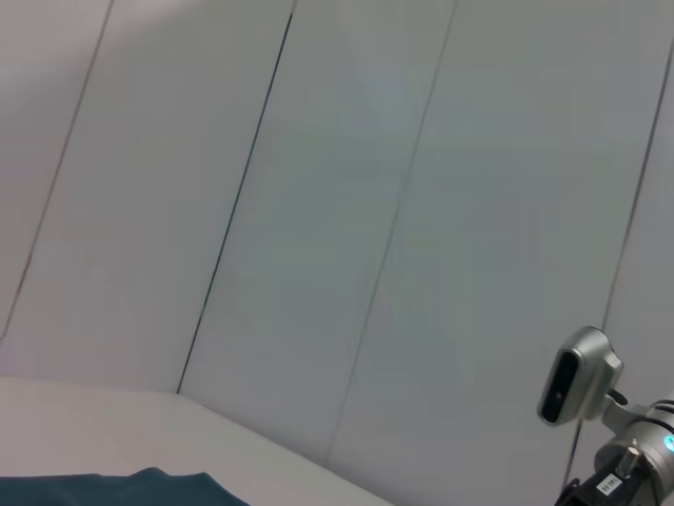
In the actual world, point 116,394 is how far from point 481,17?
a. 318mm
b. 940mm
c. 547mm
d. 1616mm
b.
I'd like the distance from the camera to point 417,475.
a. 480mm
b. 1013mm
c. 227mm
b.
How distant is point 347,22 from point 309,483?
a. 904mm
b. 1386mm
a.
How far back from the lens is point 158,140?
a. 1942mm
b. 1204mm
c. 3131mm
b.
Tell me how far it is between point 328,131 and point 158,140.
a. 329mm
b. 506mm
a.
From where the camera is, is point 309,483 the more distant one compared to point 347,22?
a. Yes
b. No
b.
